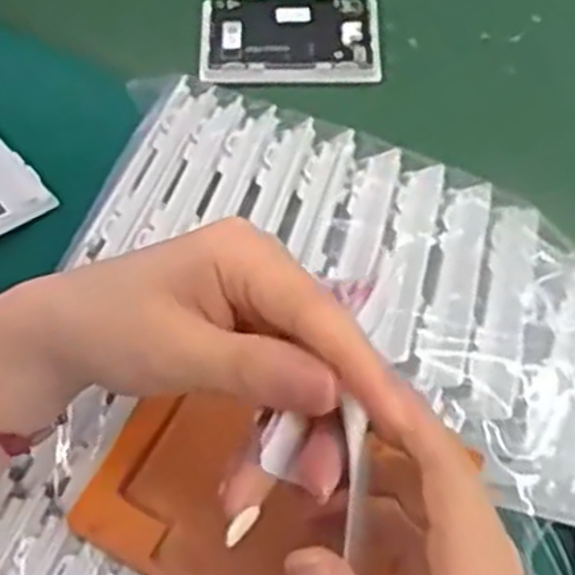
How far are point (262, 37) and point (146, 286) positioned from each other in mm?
321

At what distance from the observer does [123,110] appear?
0.50 meters

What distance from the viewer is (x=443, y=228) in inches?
17.78

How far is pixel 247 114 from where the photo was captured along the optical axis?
463 mm

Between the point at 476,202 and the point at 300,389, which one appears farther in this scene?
the point at 476,202

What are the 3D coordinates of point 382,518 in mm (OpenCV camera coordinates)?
(34, 83, 338)

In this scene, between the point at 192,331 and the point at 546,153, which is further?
the point at 546,153

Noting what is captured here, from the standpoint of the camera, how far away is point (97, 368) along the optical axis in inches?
11.42

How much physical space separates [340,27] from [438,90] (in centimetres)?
6.8

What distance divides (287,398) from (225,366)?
0.02 meters

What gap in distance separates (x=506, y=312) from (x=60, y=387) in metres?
0.22

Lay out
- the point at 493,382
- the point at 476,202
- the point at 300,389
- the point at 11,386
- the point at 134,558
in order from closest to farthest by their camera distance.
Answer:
the point at 300,389 < the point at 11,386 < the point at 134,558 < the point at 493,382 < the point at 476,202

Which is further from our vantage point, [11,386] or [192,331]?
[11,386]

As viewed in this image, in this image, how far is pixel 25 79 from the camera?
1.677 ft

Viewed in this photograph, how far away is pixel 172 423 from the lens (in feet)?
1.25

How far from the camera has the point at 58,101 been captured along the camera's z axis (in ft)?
1.67

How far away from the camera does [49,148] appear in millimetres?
508

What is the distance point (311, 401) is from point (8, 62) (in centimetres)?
35.0

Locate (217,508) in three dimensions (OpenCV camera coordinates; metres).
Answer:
(-0.028, 0.087, 0.368)

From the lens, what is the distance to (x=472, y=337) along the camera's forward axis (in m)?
0.43

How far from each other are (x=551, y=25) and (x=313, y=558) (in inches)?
16.84

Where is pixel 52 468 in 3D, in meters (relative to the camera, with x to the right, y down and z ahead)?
(-0.096, 0.074, 0.377)

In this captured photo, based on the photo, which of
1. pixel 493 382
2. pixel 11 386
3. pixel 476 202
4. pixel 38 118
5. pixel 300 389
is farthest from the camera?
pixel 38 118
